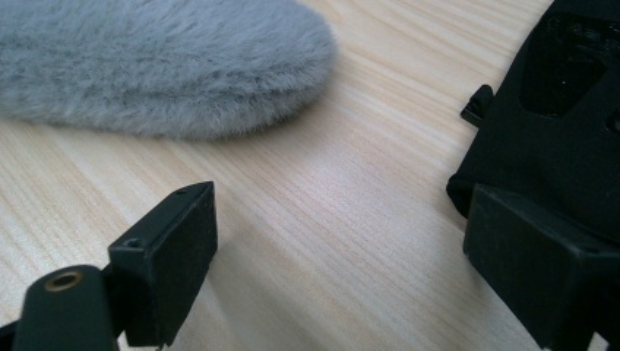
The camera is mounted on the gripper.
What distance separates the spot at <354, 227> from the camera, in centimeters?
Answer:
11 centimeters
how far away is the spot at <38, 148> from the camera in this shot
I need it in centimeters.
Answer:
13 centimeters
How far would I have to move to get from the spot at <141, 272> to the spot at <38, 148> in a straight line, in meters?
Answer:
0.11 meters
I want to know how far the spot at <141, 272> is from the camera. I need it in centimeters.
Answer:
6 centimeters
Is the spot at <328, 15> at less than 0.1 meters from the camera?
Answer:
no
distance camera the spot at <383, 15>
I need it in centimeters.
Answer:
16 centimeters
